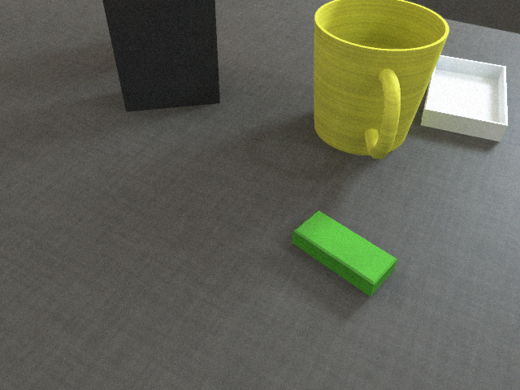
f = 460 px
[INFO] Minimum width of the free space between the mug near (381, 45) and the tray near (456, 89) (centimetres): 1.3 cm
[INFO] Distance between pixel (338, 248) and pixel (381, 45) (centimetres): 19.2 cm
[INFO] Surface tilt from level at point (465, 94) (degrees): 0°
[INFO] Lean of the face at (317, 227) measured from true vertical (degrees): 90°
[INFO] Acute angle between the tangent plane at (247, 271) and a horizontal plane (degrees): 0°
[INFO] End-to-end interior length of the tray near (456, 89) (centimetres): 10.0 cm
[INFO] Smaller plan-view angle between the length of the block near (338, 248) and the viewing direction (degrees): 48°
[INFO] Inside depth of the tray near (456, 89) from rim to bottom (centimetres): 1.4 cm
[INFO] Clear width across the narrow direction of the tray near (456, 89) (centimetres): 5.9 cm
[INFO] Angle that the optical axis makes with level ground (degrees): 43°
